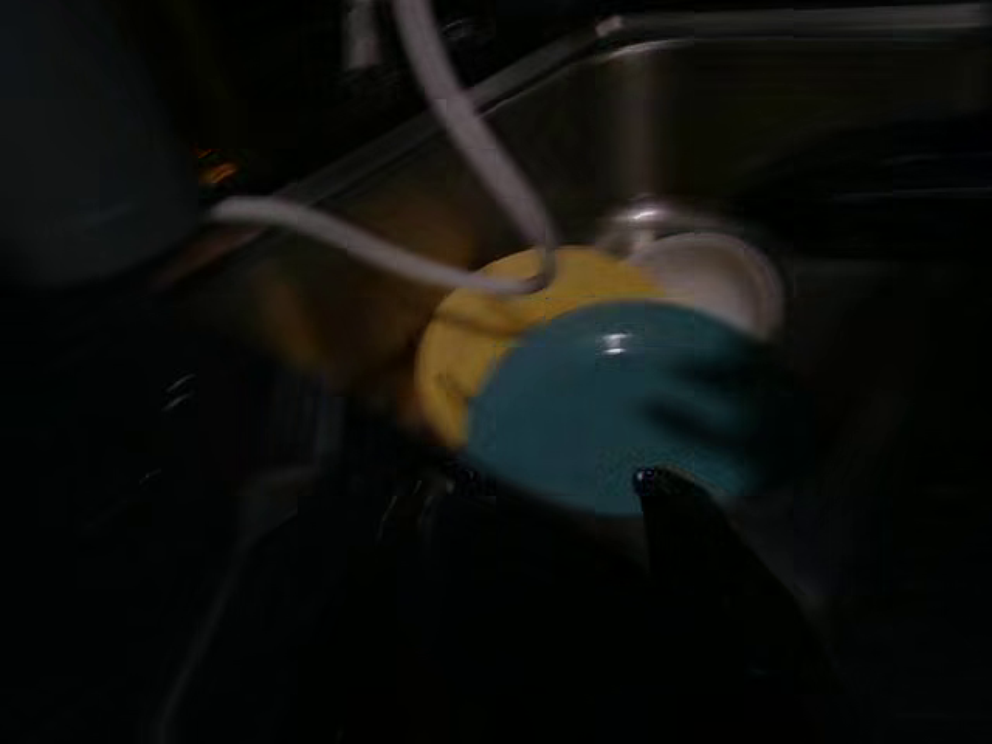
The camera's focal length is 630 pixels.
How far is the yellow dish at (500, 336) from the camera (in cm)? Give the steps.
Physical size ≈ 19.6 cm
Endpoints: (419, 396), (610, 256)
Size in the image = √((610 − 419)² + (396 − 256)²) = 237 px
Depth = focal length × physical size ÷ size in the image = 630 × 19.6 ÷ 237 = 52.1 cm
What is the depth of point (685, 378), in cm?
40.3
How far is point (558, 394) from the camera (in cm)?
41.3
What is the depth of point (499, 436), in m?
0.391
